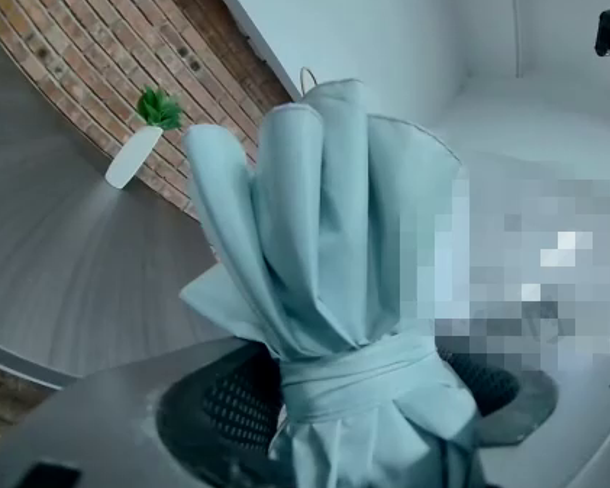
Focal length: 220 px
Q1. What is the depth value of the umbrella at (x=325, y=280)?
A1. 6.3cm.

Q2. Would you say the spot at (x=360, y=167) or the spot at (x=538, y=80) is farther from the camera?
A2. The spot at (x=538, y=80) is farther.

Q3. The spot at (x=420, y=57): more than 200cm from the lens or not? True or false?
A3. False.

Q4. Tell me how far into the scene the spot at (x=347, y=203) sits, measured from the camera.
A4. It's about 5.9cm away.

Q5. What is the distance between the camera and the spot at (x=336, y=264)?
A5. It's 6.2cm away.

Q6. Could you tell me how far apart the spot at (x=347, y=203) and the spot at (x=336, y=264) really are?
A6. Roughly 1.8cm in a straight line.

Q7. What distance is the spot at (x=265, y=178) from the camera at?
A7. The depth is 6.1cm.

Q8. How far away does the spot at (x=407, y=178) sit from the point where this was shot?
A8. Its depth is about 5.6cm.

